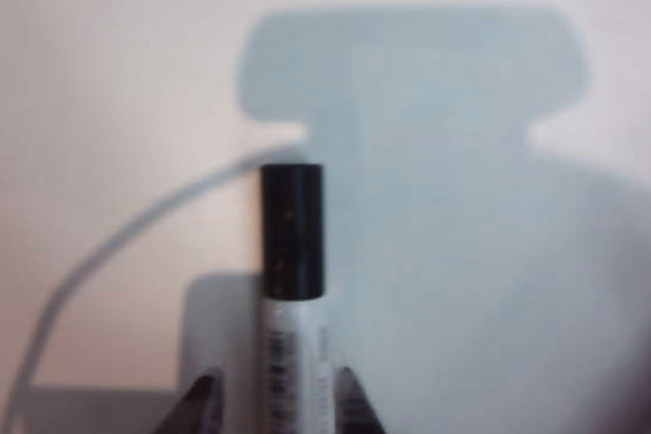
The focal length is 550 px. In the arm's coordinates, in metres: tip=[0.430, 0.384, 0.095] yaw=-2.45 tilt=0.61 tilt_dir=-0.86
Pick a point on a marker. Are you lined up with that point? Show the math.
Marker: at (291, 276)
Going straight down, the gripper lands at: (295, 336)
Gap right in the picture ≈ -0.001 m
Gap up in the picture ≈ 0.013 m
Picture right, in the arm's axes = (cos(yaw), sin(yaw)) = (cos(-2.45), sin(-2.45)) = (-0.770, -0.638)
Picture up, in the arm's axes = (-sin(yaw), cos(yaw)) = (0.638, -0.770)
Move = gap right · picture right + gap up · picture up = -0.001 · (-0.770, -0.638) + 0.013 · (0.638, -0.770) = (0.009, -0.009) m
Goal = tip + move = (0.430, 0.384) + (0.009, -0.009) = (0.439, 0.375) m
Length of the move = √(0.009² + (-0.009)²) = 0.013 m
Lined up (within 0.02 m)? 0.013 < 0.02, so yes
